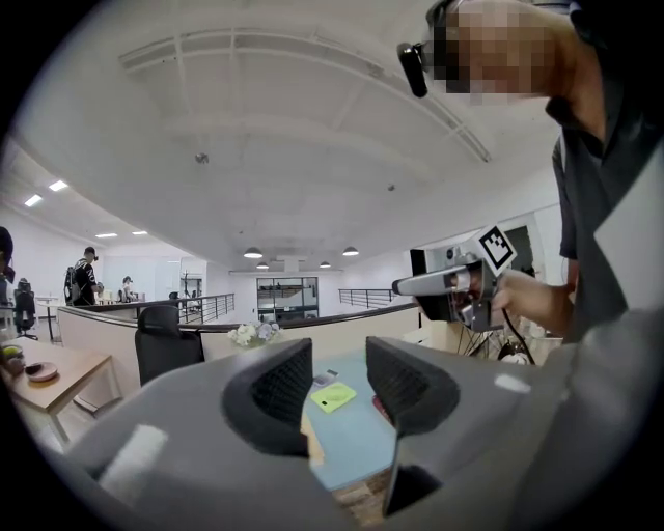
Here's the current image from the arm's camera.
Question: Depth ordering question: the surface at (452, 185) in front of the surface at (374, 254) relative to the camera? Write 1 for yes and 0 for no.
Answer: 1

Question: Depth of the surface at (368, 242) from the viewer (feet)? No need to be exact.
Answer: approx. 18 feet

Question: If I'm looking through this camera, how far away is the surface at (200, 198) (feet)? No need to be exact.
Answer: approx. 9 feet

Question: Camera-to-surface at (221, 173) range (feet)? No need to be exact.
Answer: approx. 8 feet

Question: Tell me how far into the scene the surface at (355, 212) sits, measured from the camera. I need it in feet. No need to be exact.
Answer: approx. 15 feet

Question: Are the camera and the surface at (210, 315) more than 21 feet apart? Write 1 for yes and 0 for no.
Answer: 0

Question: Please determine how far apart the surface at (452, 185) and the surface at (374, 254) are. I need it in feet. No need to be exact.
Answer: approx. 11 feet

